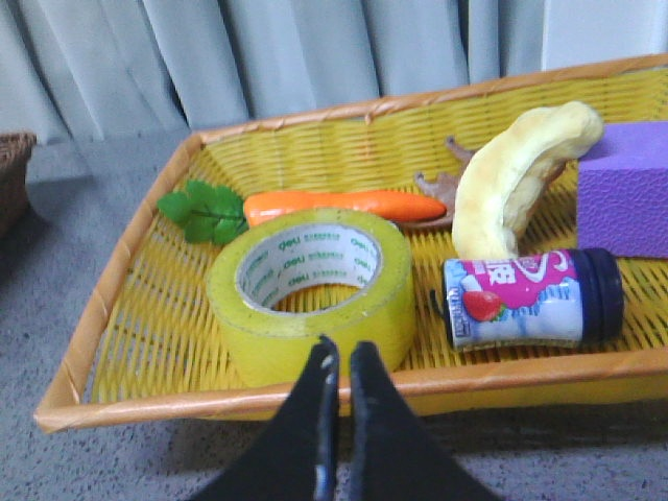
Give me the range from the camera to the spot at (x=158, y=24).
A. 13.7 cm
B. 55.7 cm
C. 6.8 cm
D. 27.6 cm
B. 55.7 cm
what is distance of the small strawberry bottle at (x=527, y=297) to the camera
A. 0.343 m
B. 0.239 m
B. 0.239 m
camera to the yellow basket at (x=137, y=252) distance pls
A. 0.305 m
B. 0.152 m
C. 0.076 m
A. 0.305 m
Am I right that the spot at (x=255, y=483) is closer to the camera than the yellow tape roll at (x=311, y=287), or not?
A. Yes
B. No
A. Yes
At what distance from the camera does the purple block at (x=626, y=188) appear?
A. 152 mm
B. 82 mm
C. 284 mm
C. 284 mm
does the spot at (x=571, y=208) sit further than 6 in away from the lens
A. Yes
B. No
A. Yes
